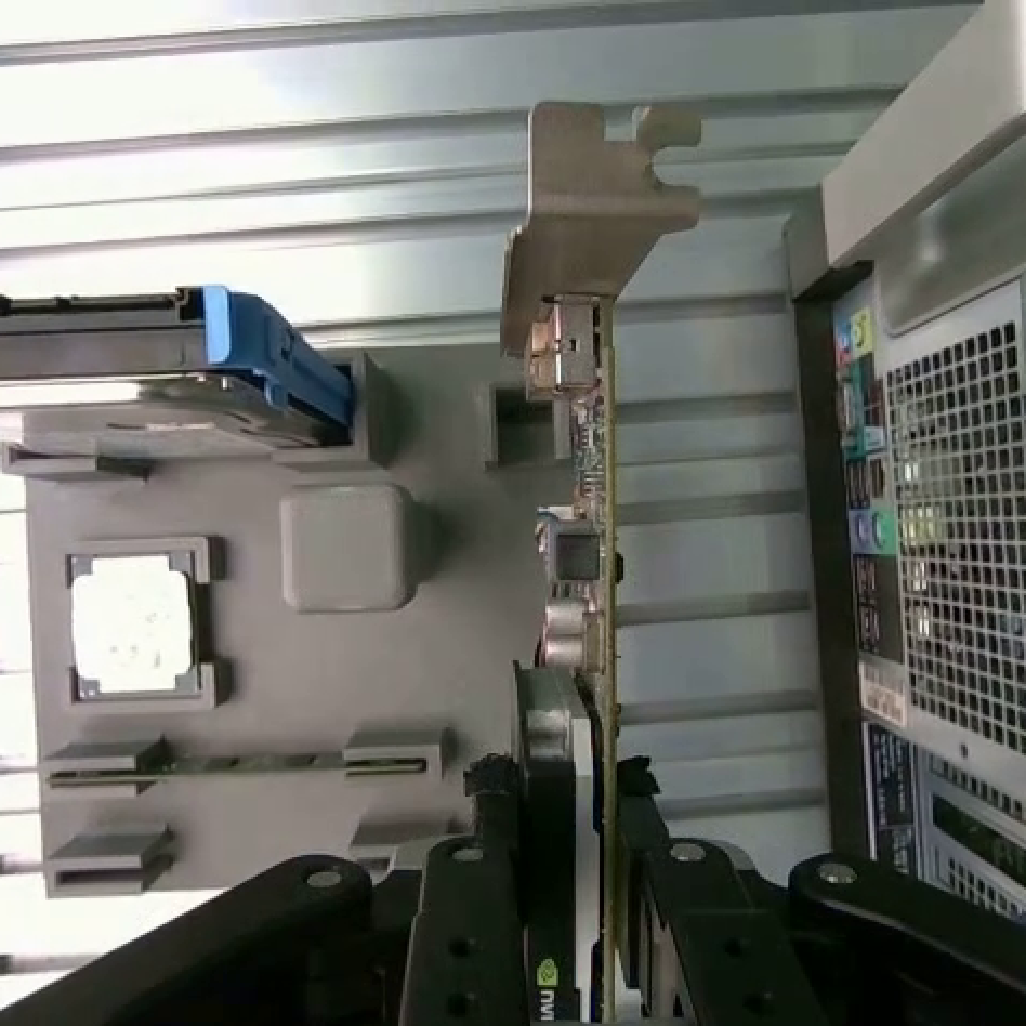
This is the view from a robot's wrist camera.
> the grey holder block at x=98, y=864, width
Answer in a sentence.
The real-world width of the grey holder block at x=98, y=864 is close to 0.9 inches.
